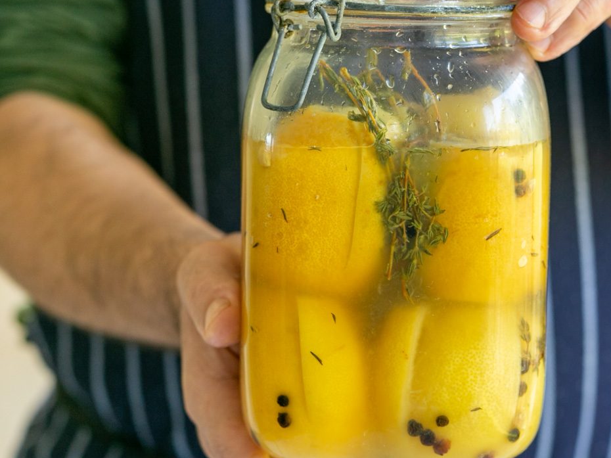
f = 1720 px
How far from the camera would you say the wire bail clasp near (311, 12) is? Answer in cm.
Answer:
61.3cm
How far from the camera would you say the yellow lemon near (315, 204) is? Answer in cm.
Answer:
61.6cm
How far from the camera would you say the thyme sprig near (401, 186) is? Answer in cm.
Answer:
60.8cm
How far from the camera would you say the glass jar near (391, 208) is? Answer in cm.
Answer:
60.8cm
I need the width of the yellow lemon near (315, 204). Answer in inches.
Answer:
2.0in
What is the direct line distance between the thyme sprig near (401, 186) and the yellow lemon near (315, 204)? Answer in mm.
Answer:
32mm
